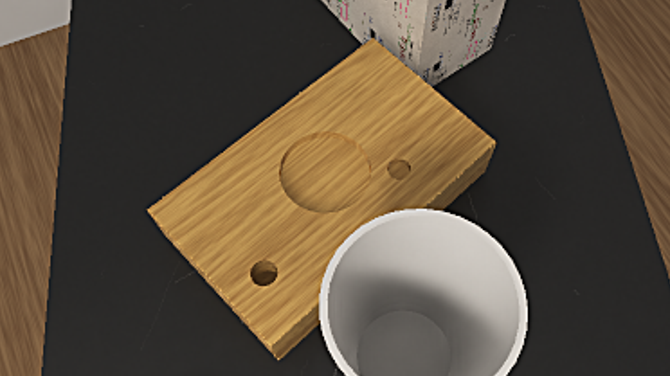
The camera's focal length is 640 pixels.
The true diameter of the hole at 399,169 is 1.3 cm.
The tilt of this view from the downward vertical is 26°.
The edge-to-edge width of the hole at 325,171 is 4.8 cm.
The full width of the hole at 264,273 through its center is 1.3 cm.
